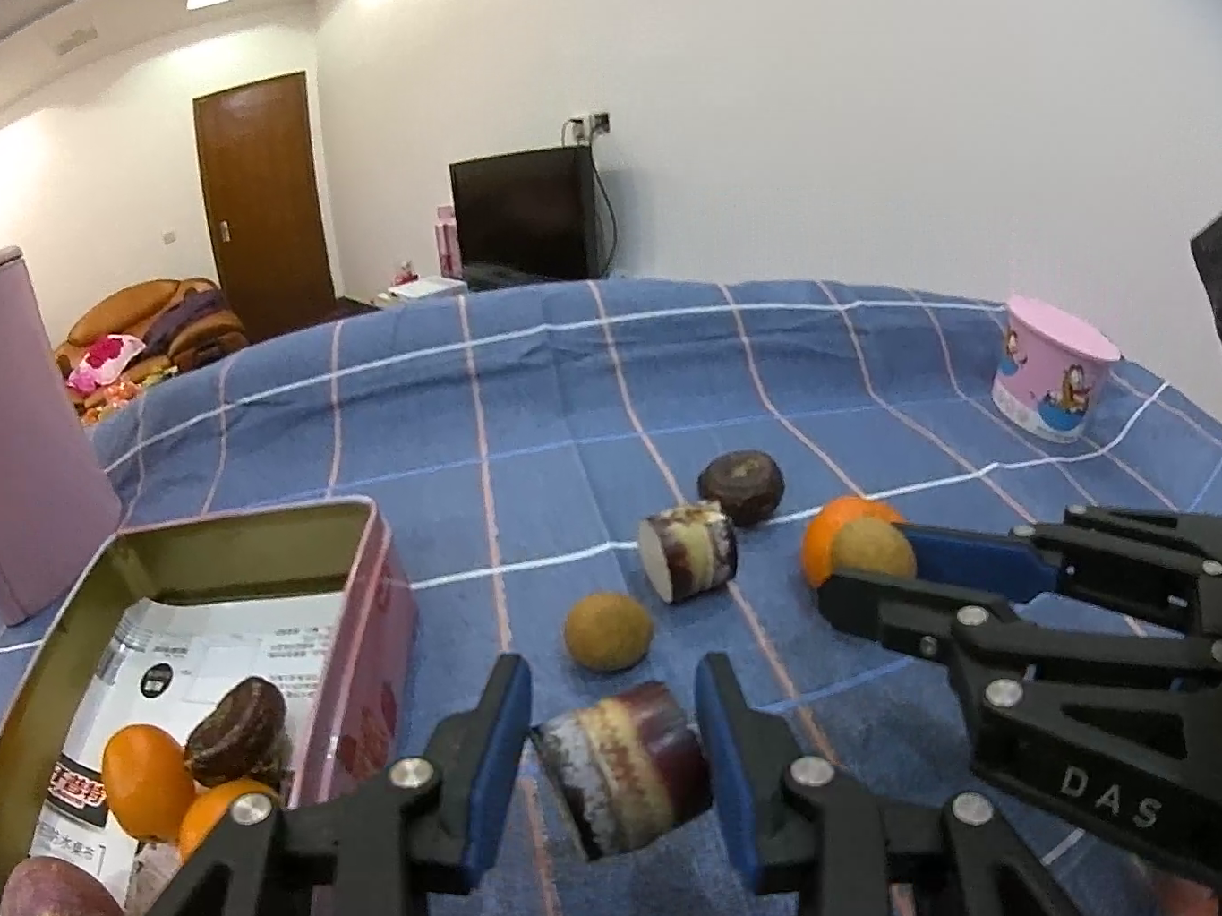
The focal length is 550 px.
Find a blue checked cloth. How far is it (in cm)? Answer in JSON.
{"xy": [516, 431], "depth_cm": 30.7}
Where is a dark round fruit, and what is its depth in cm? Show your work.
Position in the image: (744, 483)
Endpoints: (714, 459), (776, 509)
Span in pixels = √((776 - 714)² + (509 - 459)²) = 80 px
Physical span ≈ 3.6 cm
Distance = focal length · physical span / span in pixels = 550 · 3.6 / 80 = 24.8 cm
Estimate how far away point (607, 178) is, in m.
1.41
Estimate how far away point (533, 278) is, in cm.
165.8
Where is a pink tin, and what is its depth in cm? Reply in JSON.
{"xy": [1057, 362], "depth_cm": 27.4}
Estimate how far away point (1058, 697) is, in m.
0.07
